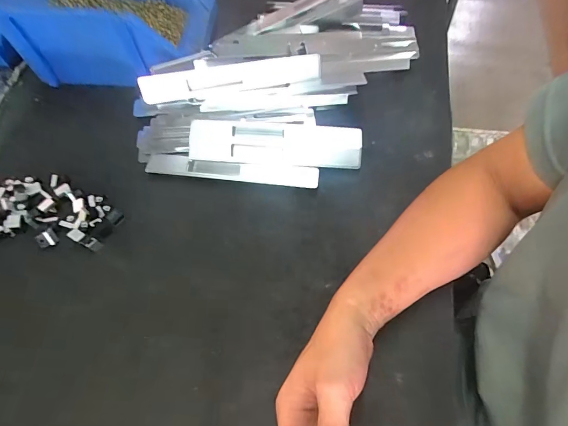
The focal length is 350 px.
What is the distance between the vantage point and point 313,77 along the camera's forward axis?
44.4 cm

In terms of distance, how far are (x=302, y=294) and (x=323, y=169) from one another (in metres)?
0.155

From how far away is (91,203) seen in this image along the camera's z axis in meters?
0.422

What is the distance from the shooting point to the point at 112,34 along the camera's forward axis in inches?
17.08

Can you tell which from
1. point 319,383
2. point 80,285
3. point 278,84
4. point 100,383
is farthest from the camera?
point 278,84

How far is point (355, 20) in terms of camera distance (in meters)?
0.537

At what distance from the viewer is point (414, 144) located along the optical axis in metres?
0.453

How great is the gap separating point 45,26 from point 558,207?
56.0 cm

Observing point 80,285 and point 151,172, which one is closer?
point 80,285

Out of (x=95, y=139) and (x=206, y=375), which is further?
(x=95, y=139)

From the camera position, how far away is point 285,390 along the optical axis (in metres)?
0.275

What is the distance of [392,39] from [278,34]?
0.173 m

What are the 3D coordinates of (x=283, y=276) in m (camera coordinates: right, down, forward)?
(0.000, 0.071, 0.386)

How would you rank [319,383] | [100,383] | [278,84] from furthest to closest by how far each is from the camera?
[278,84], [100,383], [319,383]

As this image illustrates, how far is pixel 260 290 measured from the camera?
0.381 meters

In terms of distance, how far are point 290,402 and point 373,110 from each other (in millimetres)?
366

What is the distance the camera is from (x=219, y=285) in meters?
0.386

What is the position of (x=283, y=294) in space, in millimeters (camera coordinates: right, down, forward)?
(0, 90, 376)

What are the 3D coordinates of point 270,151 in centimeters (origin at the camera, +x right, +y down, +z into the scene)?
(-1.5, -7.3, 43.8)

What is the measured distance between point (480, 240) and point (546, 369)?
0.122m

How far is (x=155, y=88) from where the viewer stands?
0.412 meters

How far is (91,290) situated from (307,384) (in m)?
0.259

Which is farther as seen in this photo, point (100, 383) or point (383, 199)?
point (383, 199)
